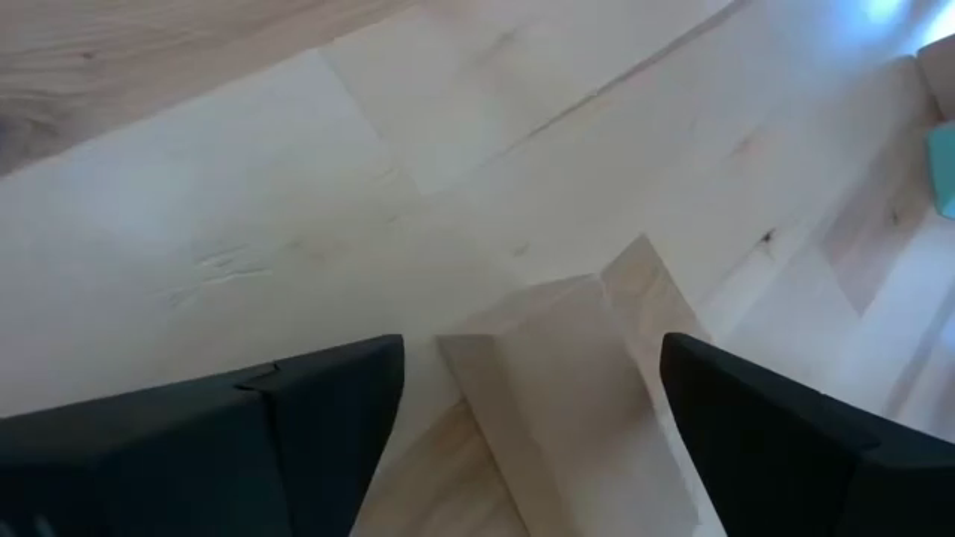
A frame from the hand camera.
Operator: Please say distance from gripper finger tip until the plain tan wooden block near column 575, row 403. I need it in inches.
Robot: 0.6 in
